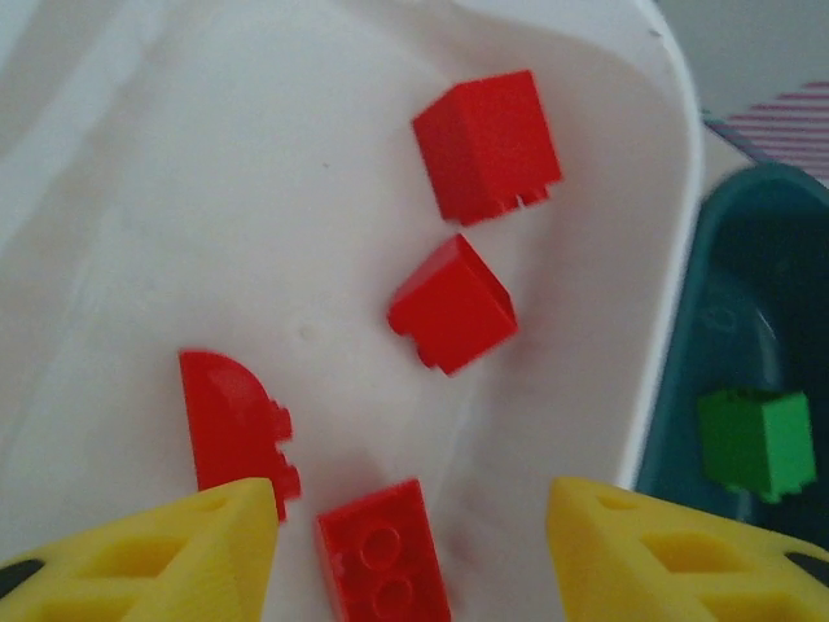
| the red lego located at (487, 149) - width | 4 centimetres. |
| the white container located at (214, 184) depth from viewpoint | 15 centimetres. |
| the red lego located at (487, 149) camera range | 16 centimetres. |
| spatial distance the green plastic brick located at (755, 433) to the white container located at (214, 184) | 24 centimetres. |
